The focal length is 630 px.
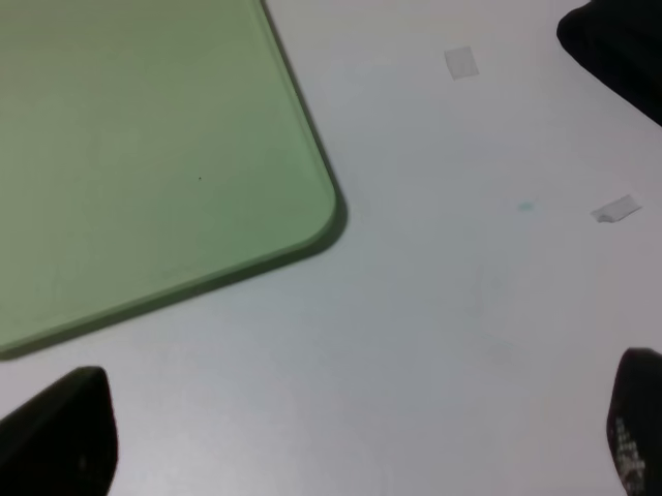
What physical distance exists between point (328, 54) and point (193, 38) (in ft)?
0.377

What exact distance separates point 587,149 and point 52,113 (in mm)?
397

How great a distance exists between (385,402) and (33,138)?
33.7 centimetres

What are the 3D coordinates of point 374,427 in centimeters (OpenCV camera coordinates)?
(2.5, 10.1, 34.7)

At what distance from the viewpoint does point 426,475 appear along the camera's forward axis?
33.1cm

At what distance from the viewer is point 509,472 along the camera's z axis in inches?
12.84

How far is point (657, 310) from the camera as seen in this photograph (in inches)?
14.04

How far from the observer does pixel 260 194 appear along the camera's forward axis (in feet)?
1.418

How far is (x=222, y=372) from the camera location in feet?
1.232

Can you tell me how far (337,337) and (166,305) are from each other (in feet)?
0.374

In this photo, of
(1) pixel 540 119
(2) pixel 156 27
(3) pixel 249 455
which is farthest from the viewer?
(2) pixel 156 27

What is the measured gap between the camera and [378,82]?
18.51 inches

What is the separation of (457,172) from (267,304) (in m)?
0.154

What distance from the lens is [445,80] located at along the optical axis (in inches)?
18.18

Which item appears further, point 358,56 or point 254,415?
point 358,56

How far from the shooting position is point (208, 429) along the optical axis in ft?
1.182

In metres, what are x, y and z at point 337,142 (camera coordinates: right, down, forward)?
(0.006, -0.073, 0.448)

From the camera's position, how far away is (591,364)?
347 mm

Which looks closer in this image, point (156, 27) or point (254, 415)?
point (254, 415)

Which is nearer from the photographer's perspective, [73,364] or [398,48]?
[73,364]

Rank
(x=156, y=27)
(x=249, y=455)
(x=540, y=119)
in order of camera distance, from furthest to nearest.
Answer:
1. (x=156, y=27)
2. (x=540, y=119)
3. (x=249, y=455)

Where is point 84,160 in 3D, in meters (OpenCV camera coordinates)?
(-0.181, -0.062, 0.469)

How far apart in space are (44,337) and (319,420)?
18.4cm
